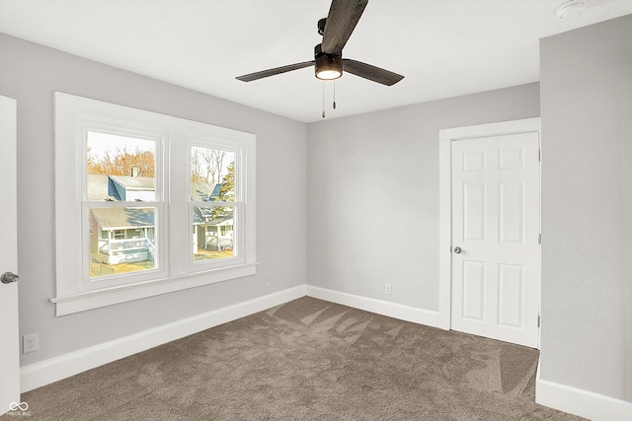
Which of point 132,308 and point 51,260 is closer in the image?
point 51,260

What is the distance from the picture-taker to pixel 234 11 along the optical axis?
80.7 inches

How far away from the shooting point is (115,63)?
2.83 m

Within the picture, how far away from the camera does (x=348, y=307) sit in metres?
4.45

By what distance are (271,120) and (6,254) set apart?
295 centimetres

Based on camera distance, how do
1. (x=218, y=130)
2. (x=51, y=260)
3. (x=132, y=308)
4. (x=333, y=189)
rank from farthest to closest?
(x=333, y=189)
(x=218, y=130)
(x=132, y=308)
(x=51, y=260)

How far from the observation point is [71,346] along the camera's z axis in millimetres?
2676

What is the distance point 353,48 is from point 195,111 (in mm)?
1801

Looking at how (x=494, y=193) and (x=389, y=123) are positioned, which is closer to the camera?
(x=494, y=193)

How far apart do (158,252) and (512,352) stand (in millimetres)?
3392

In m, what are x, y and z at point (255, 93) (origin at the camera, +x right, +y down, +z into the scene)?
(-0.63, -1.21, 3.57)

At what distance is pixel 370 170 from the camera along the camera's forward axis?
4.30m

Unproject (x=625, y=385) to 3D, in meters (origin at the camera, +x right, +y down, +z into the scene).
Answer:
(1.87, 1.06, 2.09)

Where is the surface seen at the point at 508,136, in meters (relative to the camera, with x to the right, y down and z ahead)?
(1.87, -0.72, 3.36)

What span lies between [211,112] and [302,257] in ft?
7.56

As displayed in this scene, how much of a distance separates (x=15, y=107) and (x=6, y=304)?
1257mm

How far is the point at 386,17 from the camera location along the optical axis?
2.10 m

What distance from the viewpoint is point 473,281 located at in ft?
11.8

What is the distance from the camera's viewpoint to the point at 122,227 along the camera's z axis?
9.98 feet

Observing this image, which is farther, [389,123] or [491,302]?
[389,123]

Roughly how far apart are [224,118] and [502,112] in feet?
9.38

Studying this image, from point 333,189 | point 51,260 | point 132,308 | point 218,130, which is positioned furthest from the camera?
point 333,189

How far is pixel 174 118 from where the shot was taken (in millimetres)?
3312
